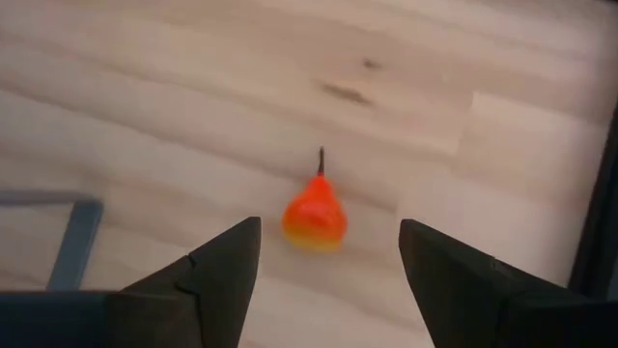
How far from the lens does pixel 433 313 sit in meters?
0.084

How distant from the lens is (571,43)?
0.530 feet

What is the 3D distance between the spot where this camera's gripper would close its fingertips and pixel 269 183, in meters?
0.062

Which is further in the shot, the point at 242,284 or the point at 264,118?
the point at 264,118

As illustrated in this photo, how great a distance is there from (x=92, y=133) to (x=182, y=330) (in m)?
0.154

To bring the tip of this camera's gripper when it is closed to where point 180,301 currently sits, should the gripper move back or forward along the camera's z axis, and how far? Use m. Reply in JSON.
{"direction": "back", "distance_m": 0.055}

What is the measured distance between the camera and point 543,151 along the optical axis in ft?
0.524

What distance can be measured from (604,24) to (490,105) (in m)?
0.073

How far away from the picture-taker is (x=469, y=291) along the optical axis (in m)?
0.068

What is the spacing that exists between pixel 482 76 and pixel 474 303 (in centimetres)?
13.6

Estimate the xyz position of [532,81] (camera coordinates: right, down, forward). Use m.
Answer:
(0.118, -0.049, 0.162)

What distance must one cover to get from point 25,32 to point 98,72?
0.046 meters

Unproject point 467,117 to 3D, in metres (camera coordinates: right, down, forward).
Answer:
(0.084, -0.030, 0.161)

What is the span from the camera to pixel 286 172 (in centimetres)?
16.2

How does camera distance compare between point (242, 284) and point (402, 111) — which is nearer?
point (242, 284)

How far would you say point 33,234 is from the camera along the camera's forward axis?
165 millimetres

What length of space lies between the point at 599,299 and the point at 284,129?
0.577ft

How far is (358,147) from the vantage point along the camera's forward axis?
0.531 feet

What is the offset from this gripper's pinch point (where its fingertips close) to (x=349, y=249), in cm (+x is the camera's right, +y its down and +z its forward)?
(1.1, 1.9, 5.1)

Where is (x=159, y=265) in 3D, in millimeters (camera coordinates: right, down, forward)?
(-76, 47, 162)

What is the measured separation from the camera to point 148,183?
0.164 m

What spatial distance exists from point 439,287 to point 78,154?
18.2 cm

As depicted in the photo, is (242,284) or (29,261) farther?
(29,261)

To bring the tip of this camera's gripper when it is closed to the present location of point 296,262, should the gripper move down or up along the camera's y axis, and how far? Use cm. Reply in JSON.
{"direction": "down", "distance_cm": 2.6}

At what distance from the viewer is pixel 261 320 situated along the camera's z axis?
0.160 meters
